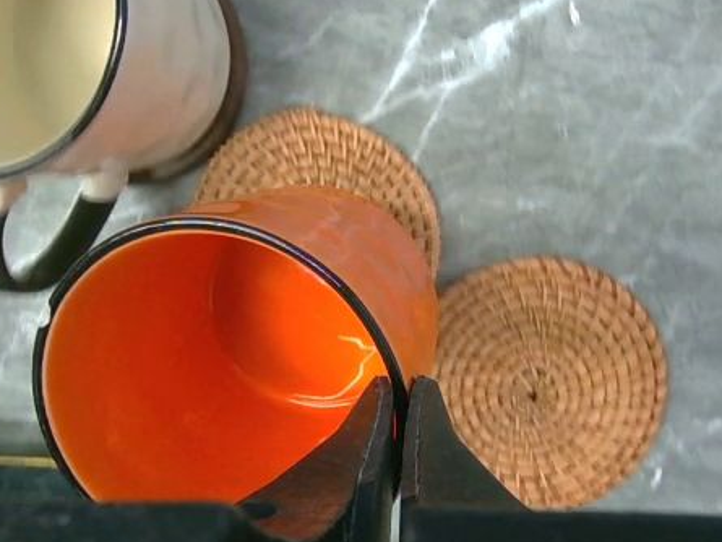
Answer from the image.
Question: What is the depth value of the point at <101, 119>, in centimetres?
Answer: 16.8 cm

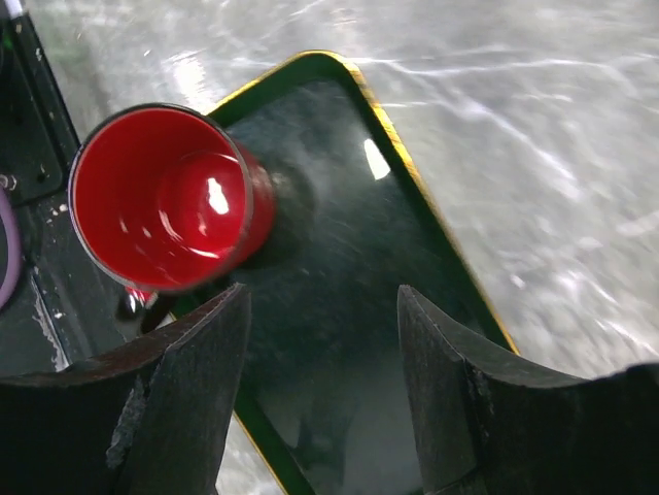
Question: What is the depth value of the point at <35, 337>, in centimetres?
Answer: 28.4 cm

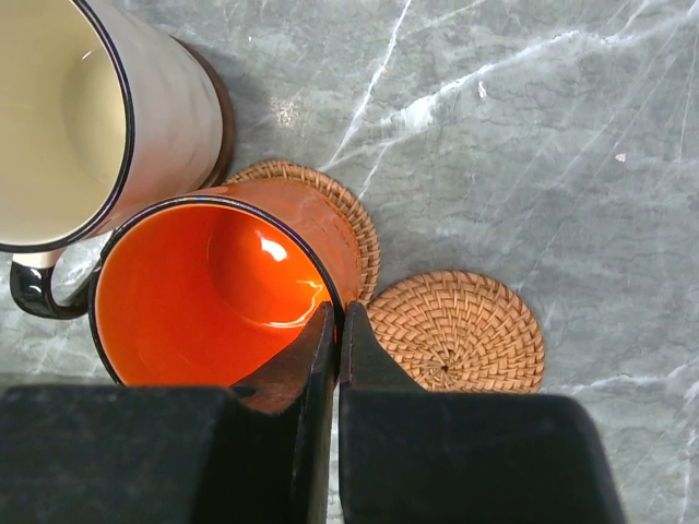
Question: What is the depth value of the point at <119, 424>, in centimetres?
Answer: 3.2 cm

